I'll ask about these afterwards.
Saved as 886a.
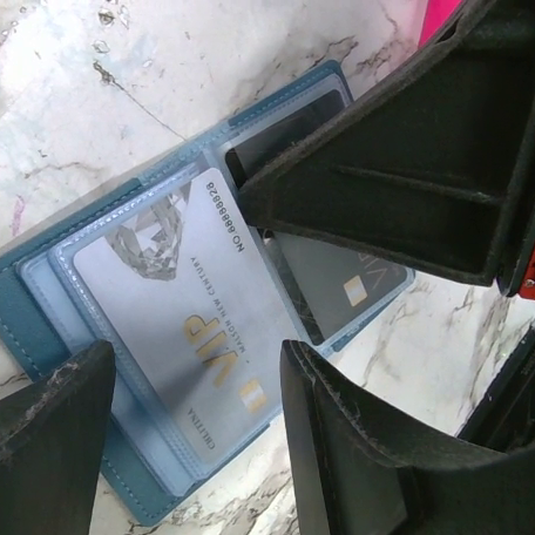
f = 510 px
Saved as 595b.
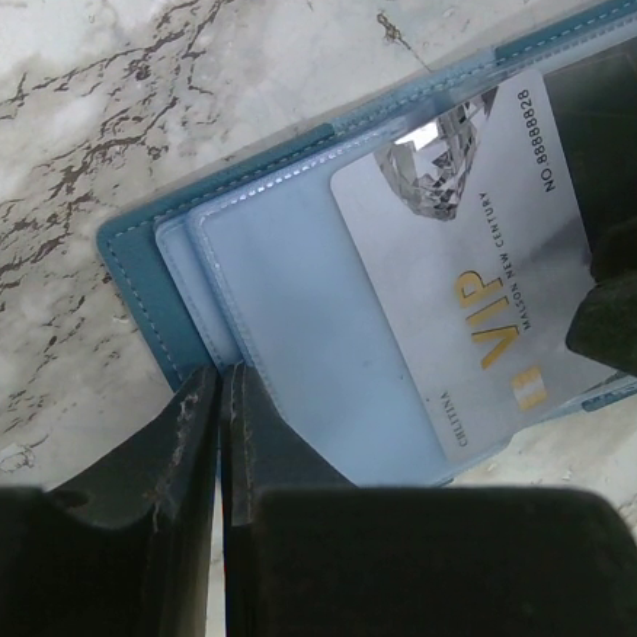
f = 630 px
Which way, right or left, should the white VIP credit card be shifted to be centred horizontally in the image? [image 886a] right
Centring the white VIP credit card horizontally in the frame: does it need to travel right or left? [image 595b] left
